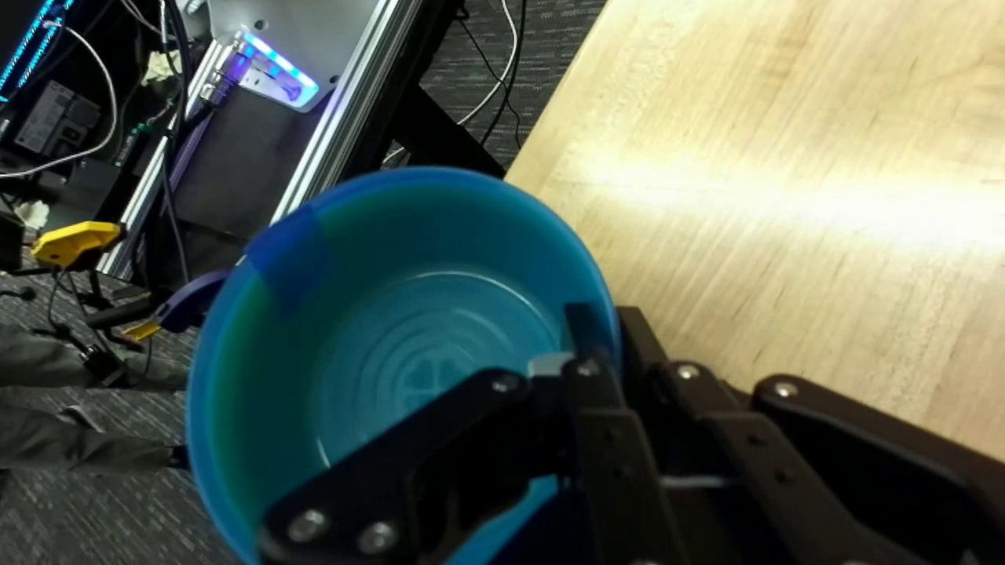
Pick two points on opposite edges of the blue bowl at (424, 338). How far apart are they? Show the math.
True size ≈ 12.3 cm
Edges: (187, 435), (564, 223)
Size in pixels = sqrt((564 - 187)^2 + (435 - 223)^2) = 433 px
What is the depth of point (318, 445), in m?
0.189
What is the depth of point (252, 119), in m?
0.592
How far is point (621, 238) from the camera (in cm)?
23.6
